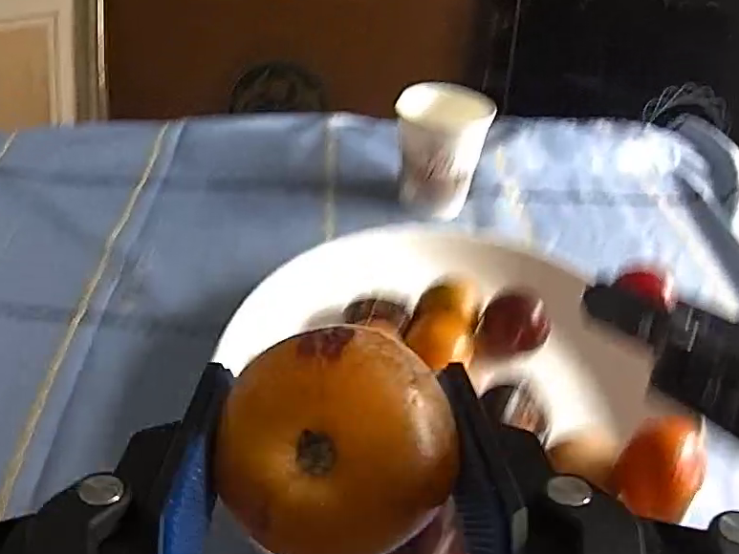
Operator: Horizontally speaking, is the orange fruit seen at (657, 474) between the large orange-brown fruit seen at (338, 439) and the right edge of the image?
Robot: yes
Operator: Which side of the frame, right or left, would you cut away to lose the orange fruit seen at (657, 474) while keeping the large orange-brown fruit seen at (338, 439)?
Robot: right
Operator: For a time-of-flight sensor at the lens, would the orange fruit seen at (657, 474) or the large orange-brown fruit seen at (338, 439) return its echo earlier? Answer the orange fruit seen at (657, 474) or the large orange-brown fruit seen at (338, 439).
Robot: the large orange-brown fruit
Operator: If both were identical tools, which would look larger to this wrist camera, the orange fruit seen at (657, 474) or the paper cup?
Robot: the orange fruit
